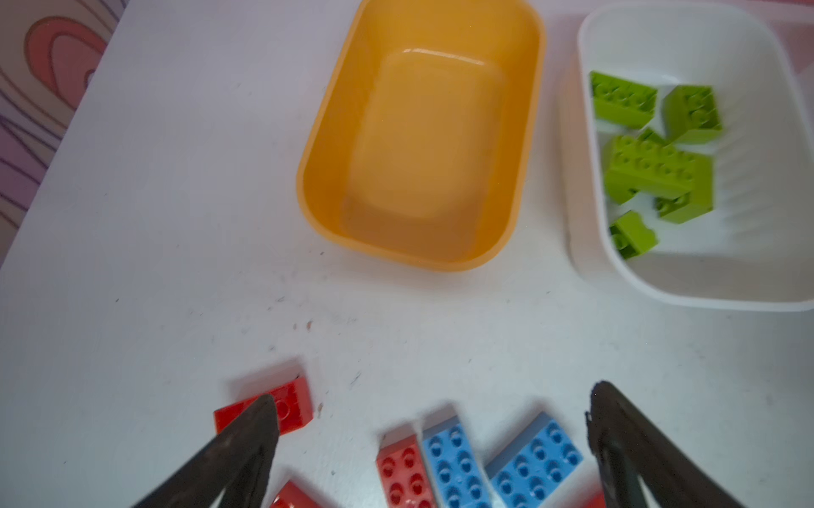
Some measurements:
(1) When pixel columns are numbered from the right, which object has the smaller column index, the green lego at [623, 99] or the studs-up blue brick at [453, 468]?
Solution: the green lego
(2) A puck slides from the green lego at [623, 99] horizontally toward the right border of the image. Will it go over the image's central vertical line?
Solution: no
